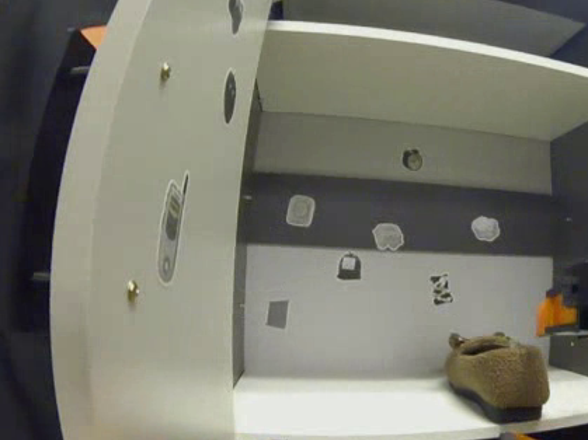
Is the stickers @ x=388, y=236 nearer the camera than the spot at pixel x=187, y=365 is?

no

